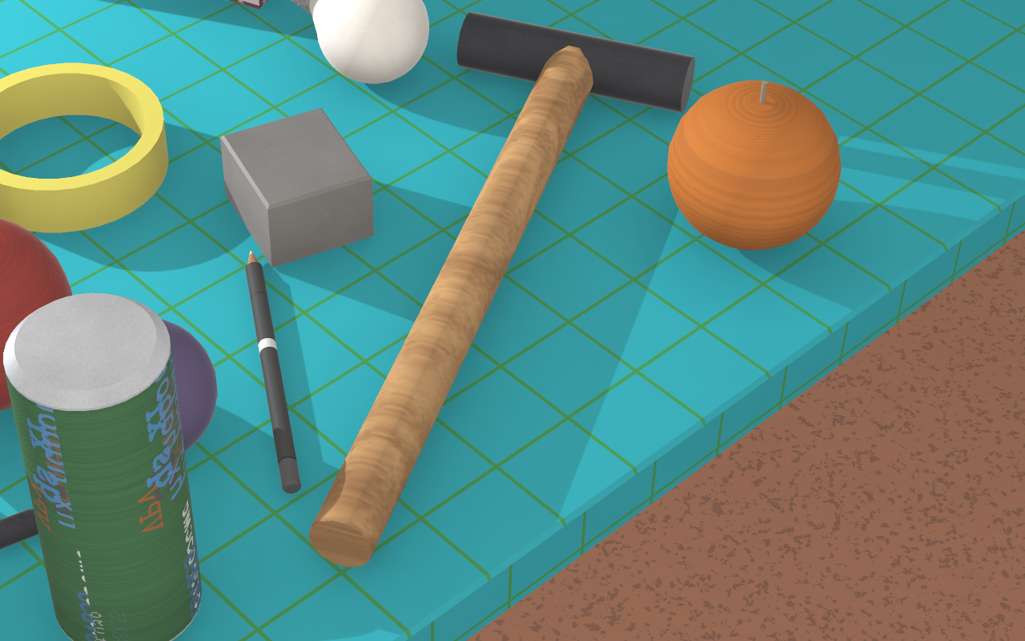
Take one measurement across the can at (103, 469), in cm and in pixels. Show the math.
Real span ≈ 5.2 cm
Endpoints: (27, 479), (185, 459)
Span in the image = √((185 - 27)² + (479 - 459)²) = 159 px
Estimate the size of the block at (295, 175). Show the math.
Real span ≈ 6.3 cm
Endpoints: (278, 120), (319, 252)
Span in the image = √((319 - 278)² + (252 - 120)²) = 138 px
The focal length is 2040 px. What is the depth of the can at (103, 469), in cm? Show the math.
Distance from the camera = focal length × real span / span in the image = 2040 × 5.2 / 159 = 66.7 cm
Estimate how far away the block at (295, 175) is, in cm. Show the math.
Distance from the camera = focal length × real span / span in the image = 2040 × 6.3 / 138 = 93.1 cm
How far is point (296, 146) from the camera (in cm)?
88.4
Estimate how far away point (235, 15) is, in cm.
101.4
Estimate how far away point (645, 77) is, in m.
0.95
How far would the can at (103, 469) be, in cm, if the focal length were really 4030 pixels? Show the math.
Distance from the camera = focal length × real span / span in the image = 4030 × 5.2 / 159 = 131.8 cm
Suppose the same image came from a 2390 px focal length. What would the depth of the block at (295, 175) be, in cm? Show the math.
Distance from the camera = focal length × real span / span in the image = 2390 × 6.3 / 138 = 109.1 cm
